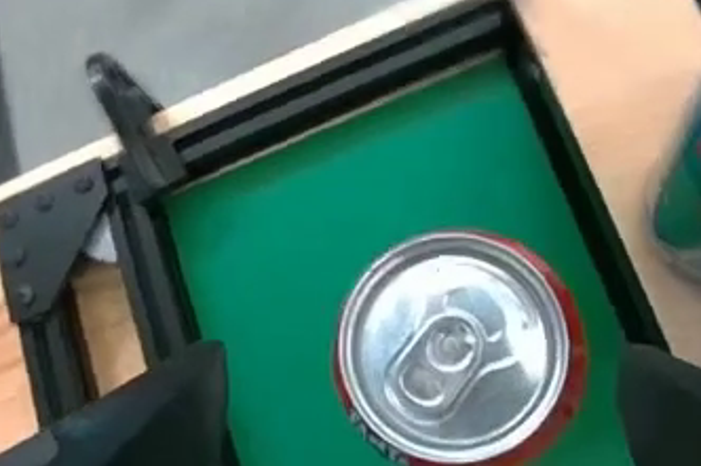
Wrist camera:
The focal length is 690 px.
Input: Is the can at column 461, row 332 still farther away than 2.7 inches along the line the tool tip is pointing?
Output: No.
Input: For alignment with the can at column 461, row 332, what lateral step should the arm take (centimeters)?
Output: The lateral offset of the can at column 461, row 332 from the gripper fingertips is 1.3 centimeters right.
